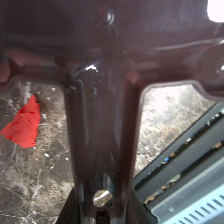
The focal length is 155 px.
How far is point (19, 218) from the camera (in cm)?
35.2
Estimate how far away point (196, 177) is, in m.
0.220
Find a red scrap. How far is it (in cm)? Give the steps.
Position in the image: (22, 126)
Opposite edges: (15, 115), (37, 135)
Apparent size = √((37 - 15)² + (135 - 115)²) = 30 px
Actual size ≈ 4.2 cm
Distance from the camera = focal length · actual size / apparent size = 155 · 4.2 / 30 = 21.7 cm
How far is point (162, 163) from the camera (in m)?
0.229
